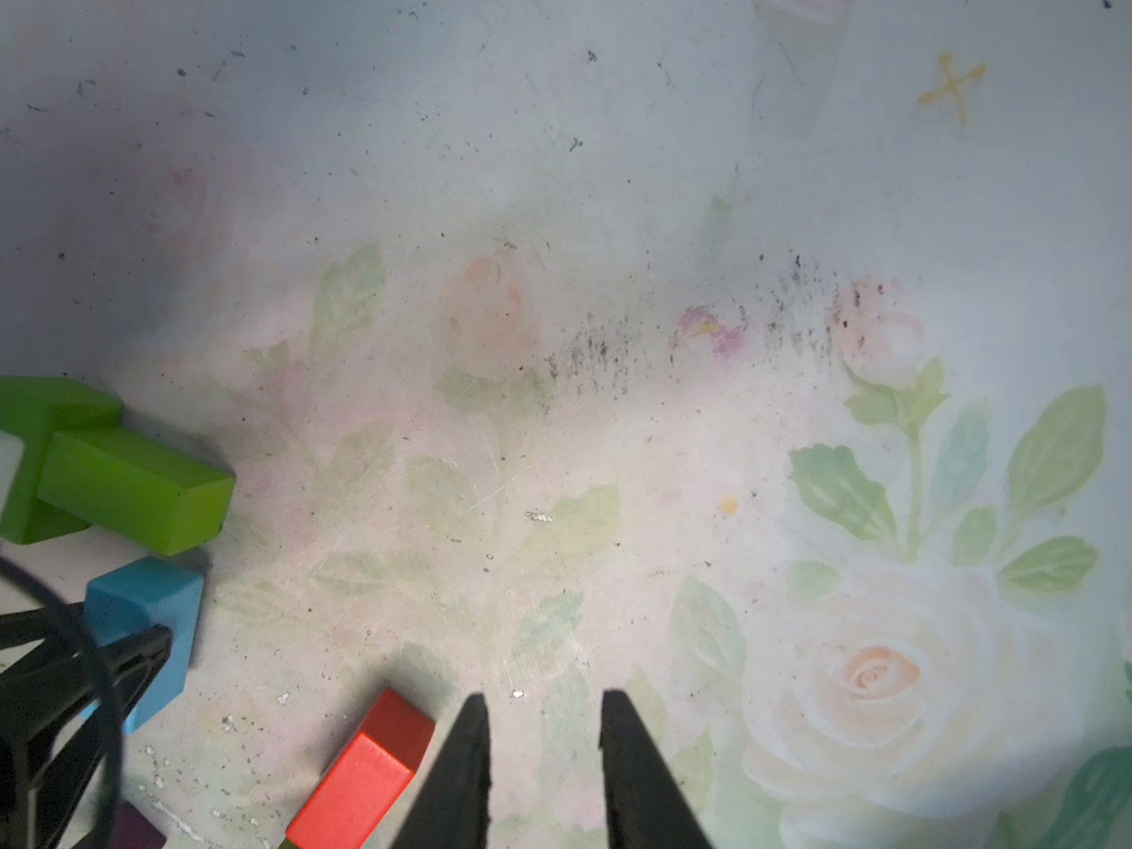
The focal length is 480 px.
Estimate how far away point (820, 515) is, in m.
0.206
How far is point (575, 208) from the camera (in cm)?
20.2
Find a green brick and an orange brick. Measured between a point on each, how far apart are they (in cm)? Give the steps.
Green brick: at (116, 479), depth ≈ 19.7 cm
Orange brick: at (371, 773), depth ≈ 20.0 cm
Offset in the image plane ≈ 15.6 cm
Depth offset = 20.0 - 19.7 = 0.3 cm
Distance = √(offset in the image plane² + depth offset²) = √(15.6² + 0.3²) = 15.6 cm
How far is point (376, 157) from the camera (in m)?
0.206
